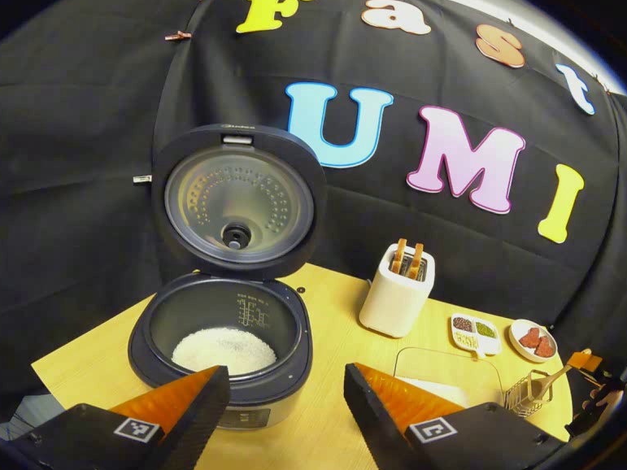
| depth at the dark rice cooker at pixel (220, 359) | 0.325 meters |
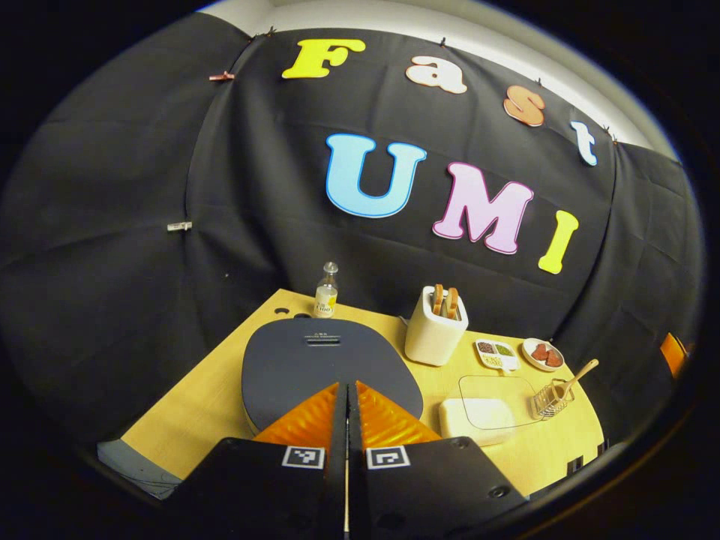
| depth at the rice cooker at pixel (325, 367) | 0.275 meters |
